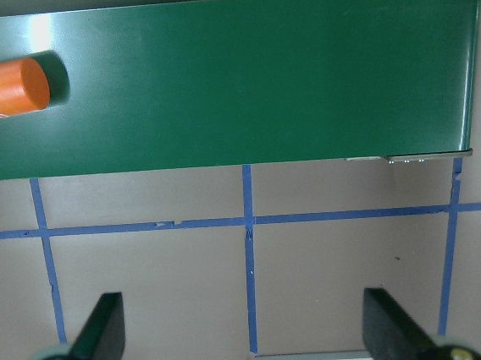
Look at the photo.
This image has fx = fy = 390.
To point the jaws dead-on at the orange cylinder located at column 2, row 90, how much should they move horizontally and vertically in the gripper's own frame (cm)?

19.2 left / 10.0 up

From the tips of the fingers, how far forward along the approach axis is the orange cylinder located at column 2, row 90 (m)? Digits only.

0.184

